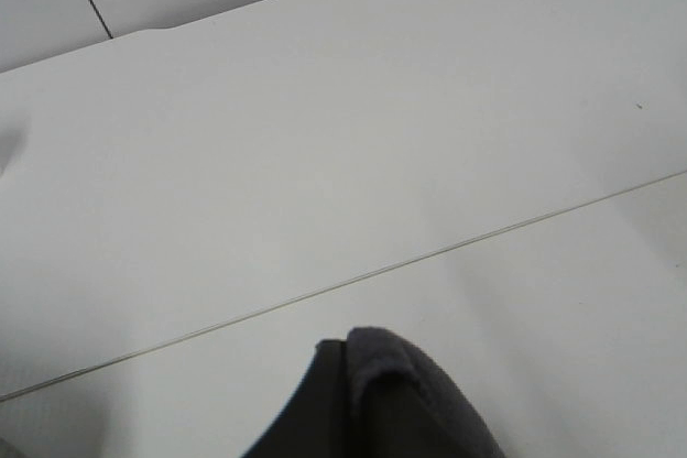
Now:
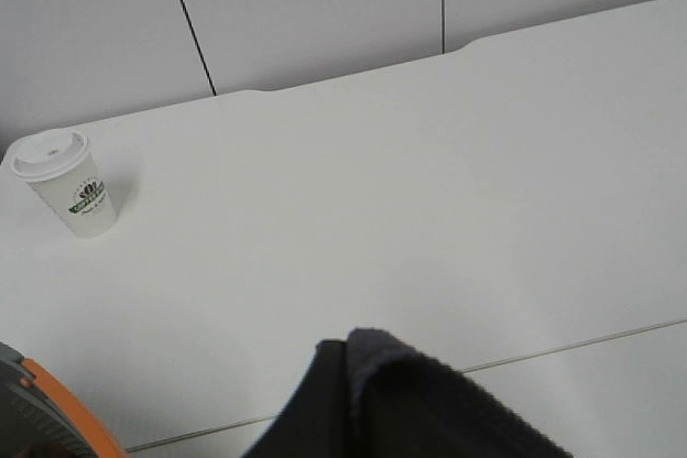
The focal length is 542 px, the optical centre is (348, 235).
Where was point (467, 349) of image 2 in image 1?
[351, 262]
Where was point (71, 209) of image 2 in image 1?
out of view
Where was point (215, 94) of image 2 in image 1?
[110, 37]
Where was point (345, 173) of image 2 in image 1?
[239, 103]
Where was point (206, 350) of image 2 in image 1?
[87, 293]
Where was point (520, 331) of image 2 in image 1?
[404, 240]
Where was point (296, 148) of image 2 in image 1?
[191, 83]
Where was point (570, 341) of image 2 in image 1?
[453, 243]
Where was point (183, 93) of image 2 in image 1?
[75, 39]
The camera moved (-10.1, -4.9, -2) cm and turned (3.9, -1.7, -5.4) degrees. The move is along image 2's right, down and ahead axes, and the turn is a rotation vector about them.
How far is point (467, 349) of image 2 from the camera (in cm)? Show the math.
Same point in image 1: (351, 262)
Lens distortion: small
Without the rotation = (351, 262) rotated by (-3.9, 1.7, 5.4) degrees = (363, 300)
Shift in x = 363 - 467 = -104 px
Pixels from centre = 363 - 348 = 15 px
Depth = (focal length × move right - pixels from centre × move ahead) / shift = (542 × (-10.1) - 15 × (-2)) / (-104) = (-5474.2 - (-30)) / (-104) = -5444.2 / (-104) = 52.3 cm
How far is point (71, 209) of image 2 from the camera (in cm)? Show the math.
Same point in image 1: out of view, so can't triangulate
Depth ≈ 66.9 cm
